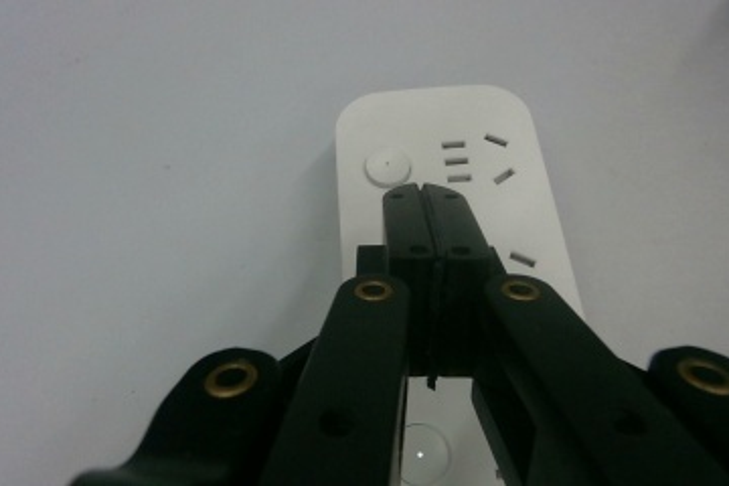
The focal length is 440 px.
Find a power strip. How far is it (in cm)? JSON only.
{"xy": [450, 136], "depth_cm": 14.9}
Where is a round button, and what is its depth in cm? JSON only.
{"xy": [387, 165], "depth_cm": 14.3}
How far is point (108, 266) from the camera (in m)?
0.16
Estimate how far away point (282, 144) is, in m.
0.18
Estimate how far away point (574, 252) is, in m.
0.17
